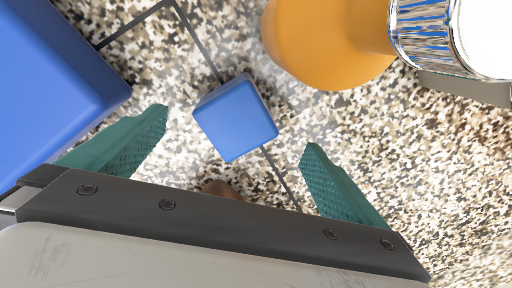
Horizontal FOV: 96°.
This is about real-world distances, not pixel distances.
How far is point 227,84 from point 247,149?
0.056 m

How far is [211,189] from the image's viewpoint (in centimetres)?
22.8

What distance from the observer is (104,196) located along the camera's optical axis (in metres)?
0.061

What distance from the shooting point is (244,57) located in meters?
0.200

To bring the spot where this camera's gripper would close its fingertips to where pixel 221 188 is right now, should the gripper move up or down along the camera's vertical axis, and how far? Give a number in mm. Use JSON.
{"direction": "down", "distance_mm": 49}

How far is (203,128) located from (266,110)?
0.159 ft

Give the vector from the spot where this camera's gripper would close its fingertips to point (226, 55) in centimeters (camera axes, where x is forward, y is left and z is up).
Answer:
(1.3, 1.1, 7.1)

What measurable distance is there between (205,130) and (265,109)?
0.154ft

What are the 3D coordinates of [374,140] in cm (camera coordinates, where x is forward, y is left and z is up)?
(24.1, -12.3, 0.4)

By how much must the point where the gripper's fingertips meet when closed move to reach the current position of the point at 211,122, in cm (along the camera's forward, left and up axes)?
(-1.5, 1.8, 1.1)

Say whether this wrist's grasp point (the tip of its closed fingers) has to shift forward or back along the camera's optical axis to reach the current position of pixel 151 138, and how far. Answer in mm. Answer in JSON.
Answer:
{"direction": "back", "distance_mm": 39}

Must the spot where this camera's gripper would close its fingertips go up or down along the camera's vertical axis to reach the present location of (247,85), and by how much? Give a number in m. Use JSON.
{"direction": "up", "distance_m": 0.036}

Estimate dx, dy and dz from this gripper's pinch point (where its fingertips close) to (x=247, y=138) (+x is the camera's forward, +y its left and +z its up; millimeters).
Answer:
(-8, -8, 0)

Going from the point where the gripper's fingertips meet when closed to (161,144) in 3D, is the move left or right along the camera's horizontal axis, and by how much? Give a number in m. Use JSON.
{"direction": "left", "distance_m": 0.079}

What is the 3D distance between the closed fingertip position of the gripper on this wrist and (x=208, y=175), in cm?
8.0

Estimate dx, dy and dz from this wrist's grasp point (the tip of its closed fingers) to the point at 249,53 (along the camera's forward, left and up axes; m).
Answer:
(0.014, -0.009, 0.073)

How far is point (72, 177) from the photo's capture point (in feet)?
0.211

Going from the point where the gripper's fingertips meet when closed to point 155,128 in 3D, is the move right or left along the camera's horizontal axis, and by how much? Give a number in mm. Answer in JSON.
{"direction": "left", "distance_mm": 50}

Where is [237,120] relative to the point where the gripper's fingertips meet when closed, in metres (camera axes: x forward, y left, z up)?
(-0.014, -0.001, 0.013)

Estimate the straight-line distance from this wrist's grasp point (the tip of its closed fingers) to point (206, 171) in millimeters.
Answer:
77
